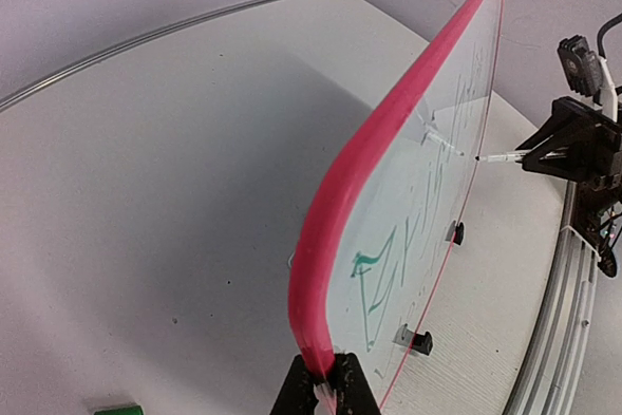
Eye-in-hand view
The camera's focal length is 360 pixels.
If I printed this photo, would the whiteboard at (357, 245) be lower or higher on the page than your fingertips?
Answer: higher
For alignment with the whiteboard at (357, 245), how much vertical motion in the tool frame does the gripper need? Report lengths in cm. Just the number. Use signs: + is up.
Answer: 4.6
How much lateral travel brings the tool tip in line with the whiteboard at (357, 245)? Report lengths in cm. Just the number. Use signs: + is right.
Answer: 0.5
